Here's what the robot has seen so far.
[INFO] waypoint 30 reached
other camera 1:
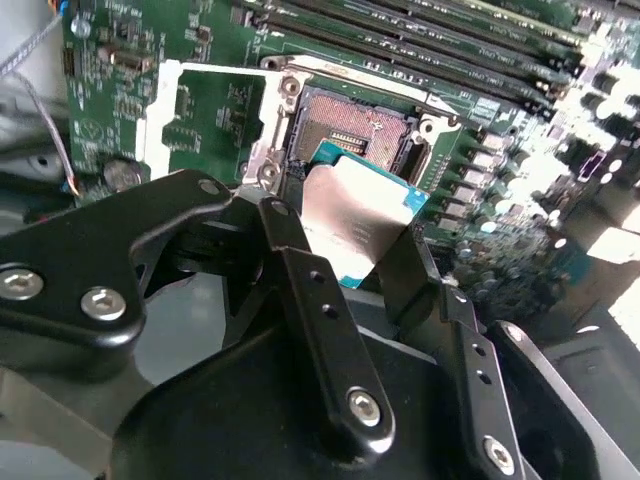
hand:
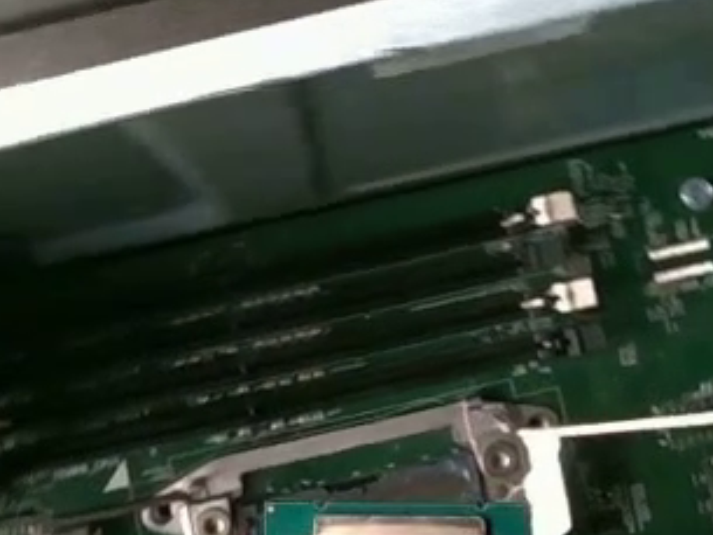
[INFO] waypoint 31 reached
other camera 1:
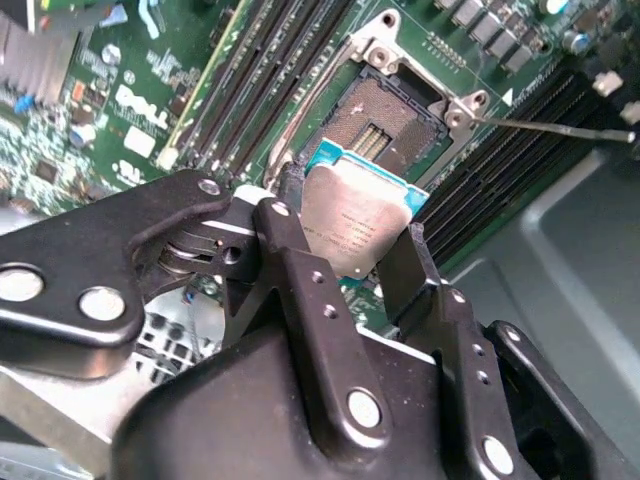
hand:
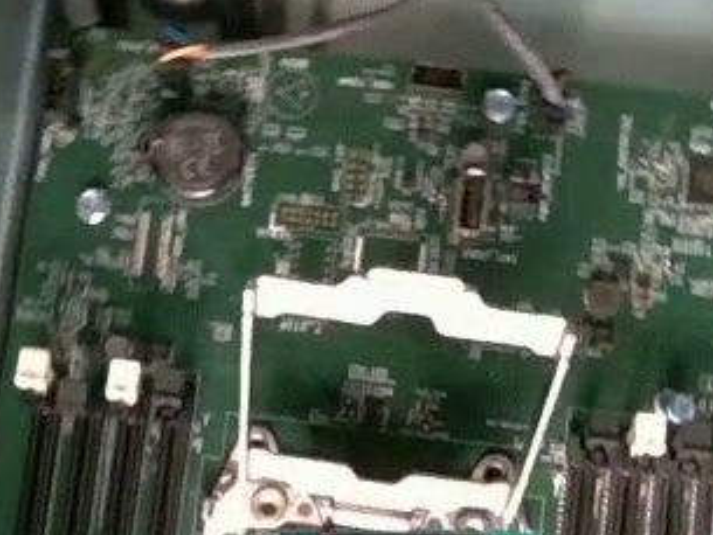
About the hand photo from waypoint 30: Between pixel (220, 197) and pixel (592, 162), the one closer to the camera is pixel (220, 197).
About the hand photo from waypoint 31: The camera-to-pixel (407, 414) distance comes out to 8.5 inches.
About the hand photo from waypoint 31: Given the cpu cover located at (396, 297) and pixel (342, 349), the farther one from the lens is pixel (342, 349).
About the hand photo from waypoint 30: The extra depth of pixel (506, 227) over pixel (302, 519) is 2.9 inches.
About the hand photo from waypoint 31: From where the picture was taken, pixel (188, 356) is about 8.6 inches away.
